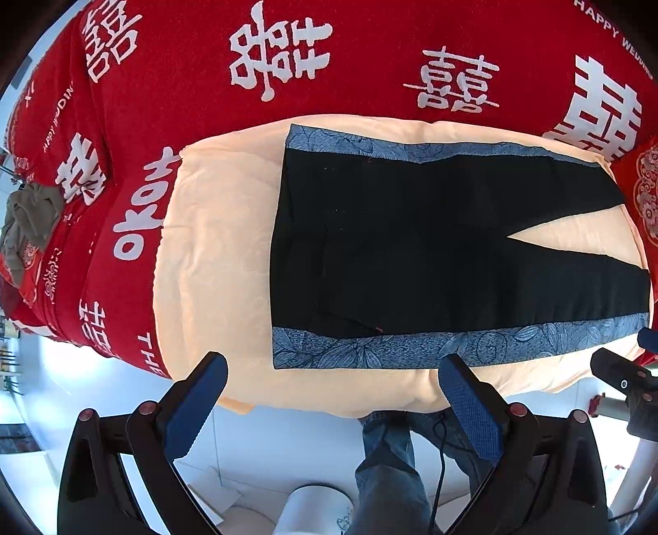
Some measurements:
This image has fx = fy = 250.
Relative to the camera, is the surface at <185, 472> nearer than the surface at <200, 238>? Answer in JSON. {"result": false}
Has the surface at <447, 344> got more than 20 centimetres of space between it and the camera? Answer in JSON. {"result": true}
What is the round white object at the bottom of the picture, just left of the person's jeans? It looks like a white bin or bucket standing on the floor.
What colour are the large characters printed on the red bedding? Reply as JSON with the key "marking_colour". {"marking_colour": "white"}
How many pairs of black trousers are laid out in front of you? There is one pair of black trousers laid out.
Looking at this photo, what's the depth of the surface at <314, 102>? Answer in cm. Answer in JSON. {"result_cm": 39.1}
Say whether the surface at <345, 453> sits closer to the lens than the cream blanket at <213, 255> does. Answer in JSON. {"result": false}
